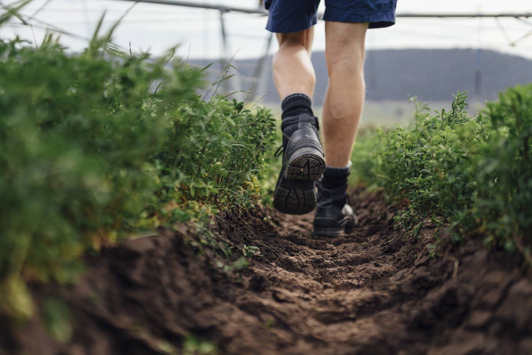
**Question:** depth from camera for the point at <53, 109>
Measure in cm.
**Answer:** The camera's distance to the point at <53, 109> comes out to 126 centimeters.

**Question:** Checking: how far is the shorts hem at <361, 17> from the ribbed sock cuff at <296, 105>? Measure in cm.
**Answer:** The estimated distance from the ribbed sock cuff at <296, 105> to the shorts hem at <361, 17> is 30 centimeters.

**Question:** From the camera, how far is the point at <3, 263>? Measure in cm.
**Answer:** From the lens, the point at <3, 263> is about 107 centimeters away.

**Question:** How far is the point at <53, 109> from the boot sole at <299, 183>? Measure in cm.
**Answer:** In the real scene, the point at <53, 109> and the boot sole at <299, 183> are separated by 74 centimeters, point to point.

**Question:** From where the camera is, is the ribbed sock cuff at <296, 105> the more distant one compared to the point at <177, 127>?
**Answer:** yes

